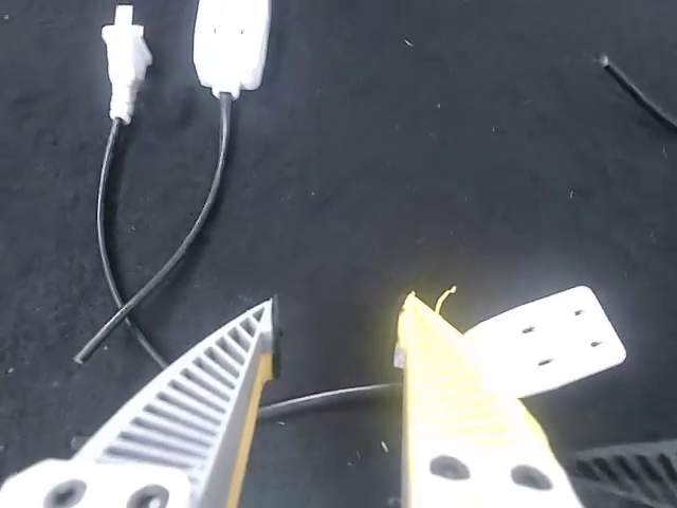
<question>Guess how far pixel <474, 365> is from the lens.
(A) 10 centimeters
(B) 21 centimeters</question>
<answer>(A)</answer>
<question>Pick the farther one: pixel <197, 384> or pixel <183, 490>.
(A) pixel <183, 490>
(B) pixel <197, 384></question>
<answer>(B)</answer>
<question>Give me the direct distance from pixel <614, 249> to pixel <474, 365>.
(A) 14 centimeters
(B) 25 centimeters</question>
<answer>(A)</answer>
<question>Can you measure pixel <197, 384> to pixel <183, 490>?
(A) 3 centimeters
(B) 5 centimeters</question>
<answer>(A)</answer>
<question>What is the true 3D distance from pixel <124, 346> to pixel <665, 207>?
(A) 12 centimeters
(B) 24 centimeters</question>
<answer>(B)</answer>
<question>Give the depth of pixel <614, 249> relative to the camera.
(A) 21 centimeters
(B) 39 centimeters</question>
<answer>(A)</answer>
